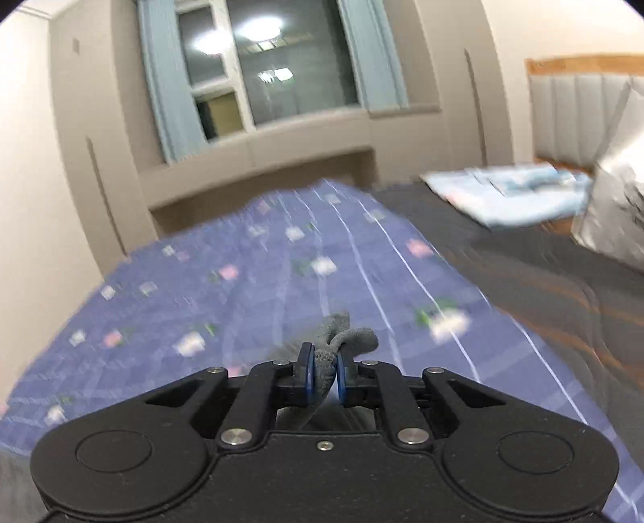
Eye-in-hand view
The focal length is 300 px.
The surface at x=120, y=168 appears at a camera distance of 137 cm.
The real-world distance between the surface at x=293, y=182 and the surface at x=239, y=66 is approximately 111 cm.
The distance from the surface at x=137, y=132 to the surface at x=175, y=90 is 43 cm.
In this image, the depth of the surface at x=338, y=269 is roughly 51 cm.
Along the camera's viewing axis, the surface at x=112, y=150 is 131 cm out.
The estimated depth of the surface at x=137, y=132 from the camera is 144 cm.
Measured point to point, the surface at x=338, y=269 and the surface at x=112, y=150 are 167 cm apart.
